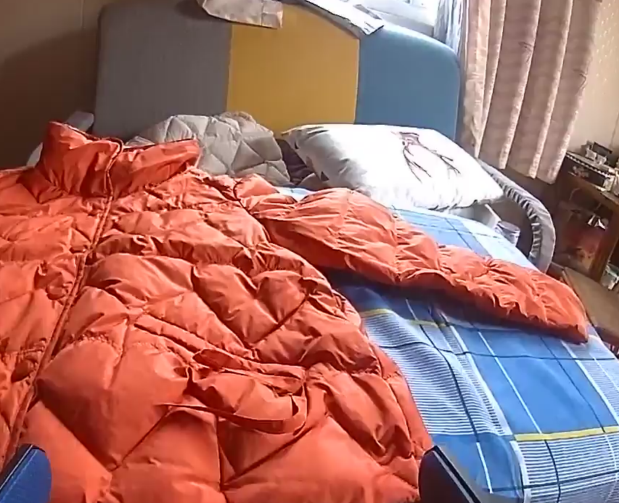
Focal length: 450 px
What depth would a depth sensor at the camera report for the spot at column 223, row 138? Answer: 1072 mm
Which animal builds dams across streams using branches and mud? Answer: The beaver
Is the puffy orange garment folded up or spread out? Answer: It is spread out flat with a sleeve stretched to the side.
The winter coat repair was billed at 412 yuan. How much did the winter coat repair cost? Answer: 412 yuan
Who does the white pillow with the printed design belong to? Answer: I can't tell from the photo who owns it.
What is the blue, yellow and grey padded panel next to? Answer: The window curtain
